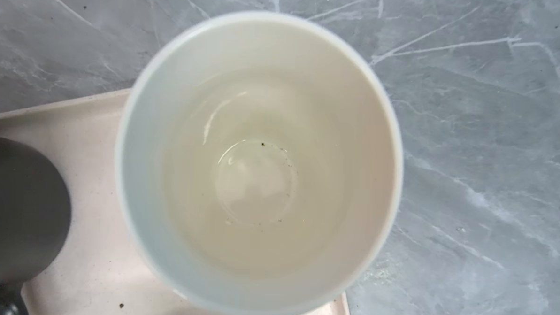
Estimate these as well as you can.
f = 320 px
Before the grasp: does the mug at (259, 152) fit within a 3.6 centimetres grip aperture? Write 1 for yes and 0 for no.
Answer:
0
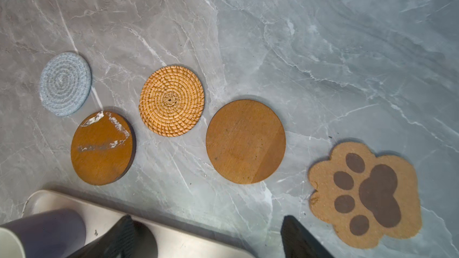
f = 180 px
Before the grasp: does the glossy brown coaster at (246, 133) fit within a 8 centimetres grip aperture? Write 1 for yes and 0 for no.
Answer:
0
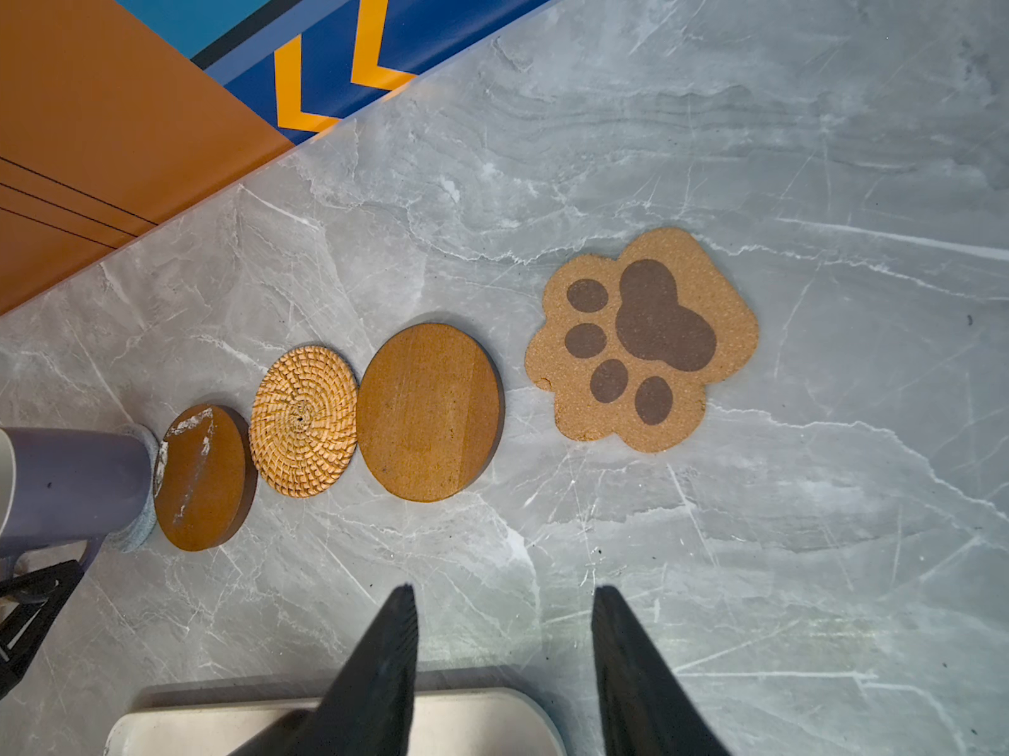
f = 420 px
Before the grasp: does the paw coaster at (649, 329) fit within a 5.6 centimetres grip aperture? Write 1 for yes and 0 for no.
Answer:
0
